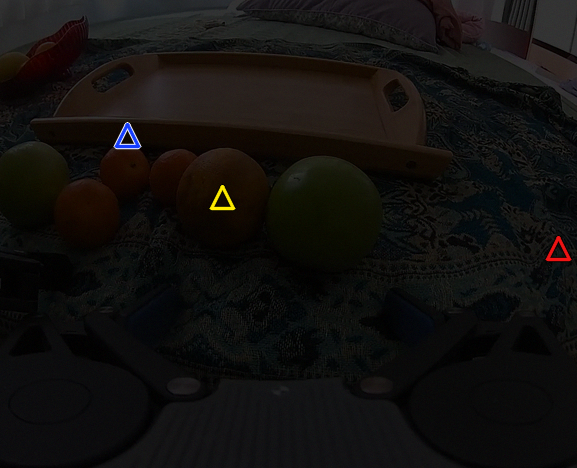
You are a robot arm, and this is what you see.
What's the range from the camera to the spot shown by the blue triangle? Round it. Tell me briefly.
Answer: Around 23 cm.
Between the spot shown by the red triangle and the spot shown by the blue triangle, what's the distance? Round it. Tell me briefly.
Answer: Estimated: 32 cm.
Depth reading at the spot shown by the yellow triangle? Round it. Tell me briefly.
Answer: About 15 cm.
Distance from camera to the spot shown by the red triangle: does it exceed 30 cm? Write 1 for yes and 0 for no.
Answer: 0
